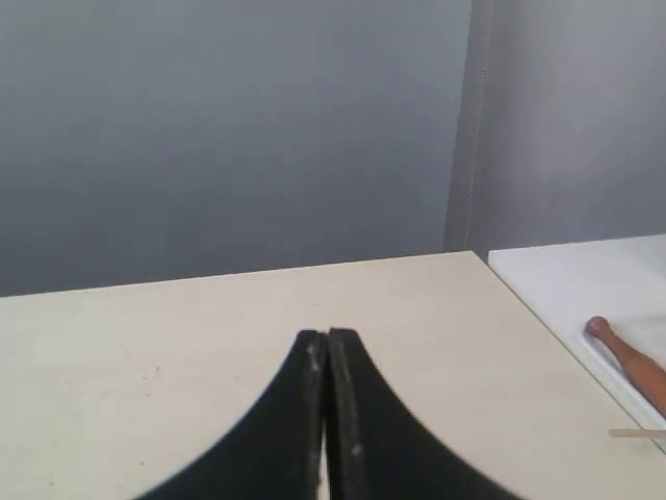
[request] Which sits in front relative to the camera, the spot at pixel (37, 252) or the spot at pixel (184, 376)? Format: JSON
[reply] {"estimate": "spot at pixel (184, 376)"}
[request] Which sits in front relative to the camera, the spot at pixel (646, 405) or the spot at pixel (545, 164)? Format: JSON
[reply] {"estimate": "spot at pixel (646, 405)"}
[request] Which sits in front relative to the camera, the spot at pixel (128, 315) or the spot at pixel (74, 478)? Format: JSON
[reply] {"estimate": "spot at pixel (74, 478)"}
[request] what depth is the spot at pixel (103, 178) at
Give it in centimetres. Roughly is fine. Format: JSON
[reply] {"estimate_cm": 86}
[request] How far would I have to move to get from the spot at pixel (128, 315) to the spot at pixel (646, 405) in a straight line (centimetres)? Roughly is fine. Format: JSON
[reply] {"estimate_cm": 56}
